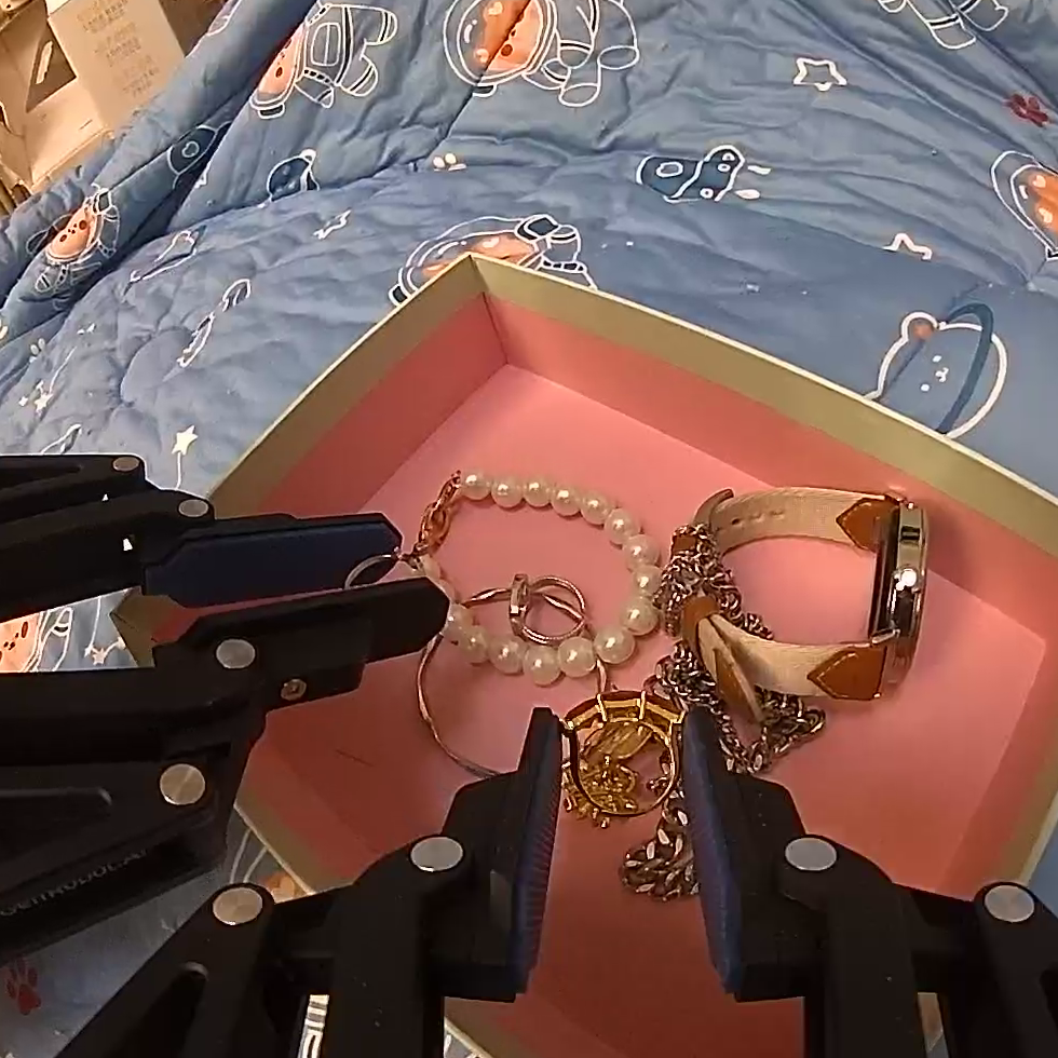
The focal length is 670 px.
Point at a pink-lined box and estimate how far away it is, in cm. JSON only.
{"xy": [502, 367], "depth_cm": 21.9}
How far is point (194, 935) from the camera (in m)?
0.057
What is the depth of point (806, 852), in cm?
7.8
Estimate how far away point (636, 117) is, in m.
0.280
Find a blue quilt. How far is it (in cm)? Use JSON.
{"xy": [1036, 158], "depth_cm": 22.8}
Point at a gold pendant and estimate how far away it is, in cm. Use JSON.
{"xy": [616, 728], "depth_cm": 15.4}
